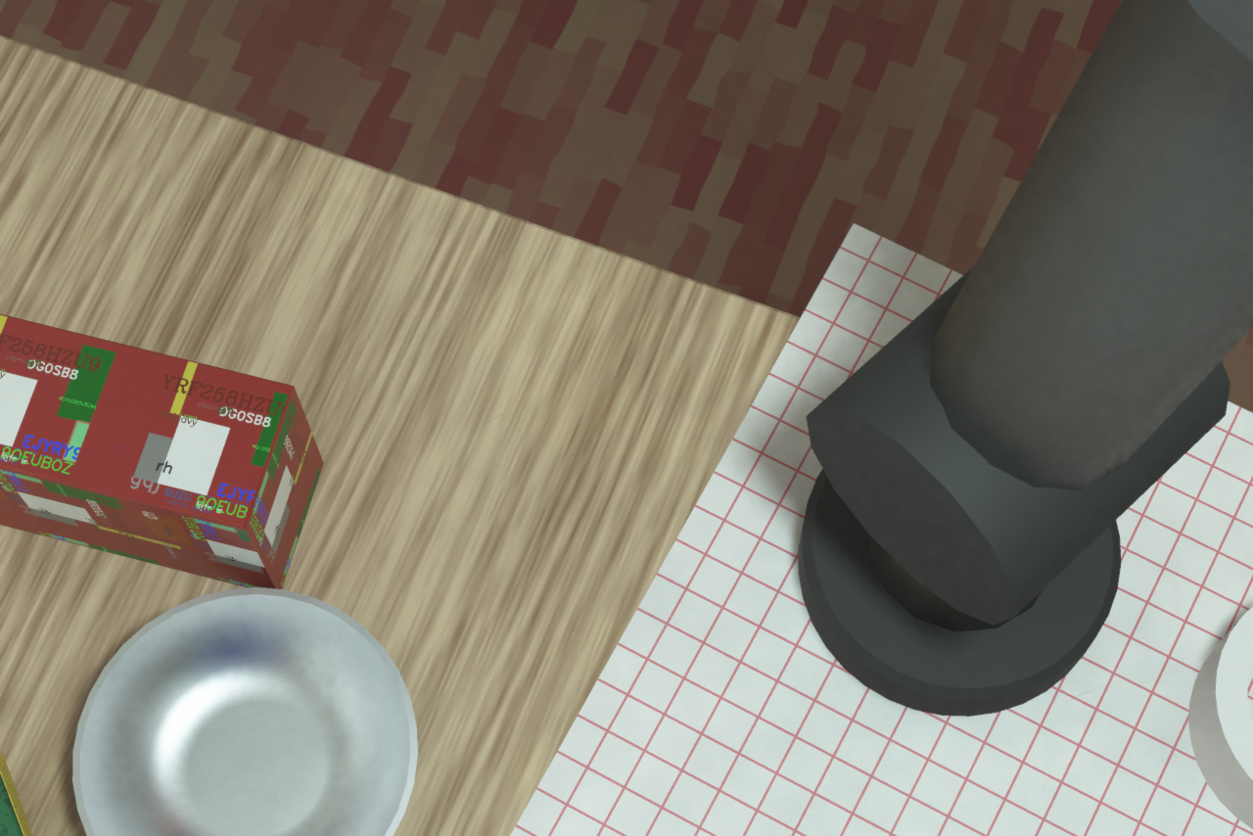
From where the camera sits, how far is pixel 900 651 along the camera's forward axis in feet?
3.02

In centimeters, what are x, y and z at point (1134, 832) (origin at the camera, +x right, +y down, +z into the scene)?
(20.8, 17.0, 92.7)

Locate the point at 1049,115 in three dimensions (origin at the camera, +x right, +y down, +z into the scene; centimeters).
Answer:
(36.8, -26.3, 196.3)

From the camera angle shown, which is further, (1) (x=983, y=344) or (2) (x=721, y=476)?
(2) (x=721, y=476)

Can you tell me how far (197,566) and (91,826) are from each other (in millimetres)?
119

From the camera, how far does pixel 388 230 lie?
3.379 ft

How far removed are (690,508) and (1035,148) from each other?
1060 millimetres

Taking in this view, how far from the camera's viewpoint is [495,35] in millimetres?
1996

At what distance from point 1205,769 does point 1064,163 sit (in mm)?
427

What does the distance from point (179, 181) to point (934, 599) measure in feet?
1.32

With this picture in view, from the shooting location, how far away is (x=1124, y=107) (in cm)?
53.2

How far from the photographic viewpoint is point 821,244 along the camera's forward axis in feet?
6.30

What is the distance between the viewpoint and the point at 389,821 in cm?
90.2

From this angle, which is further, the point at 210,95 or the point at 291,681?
the point at 210,95

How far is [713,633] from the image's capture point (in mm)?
959

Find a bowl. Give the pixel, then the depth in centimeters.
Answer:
[247,725], 94.3 centimeters

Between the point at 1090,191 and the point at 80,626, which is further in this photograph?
the point at 80,626

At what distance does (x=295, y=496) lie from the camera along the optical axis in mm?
951
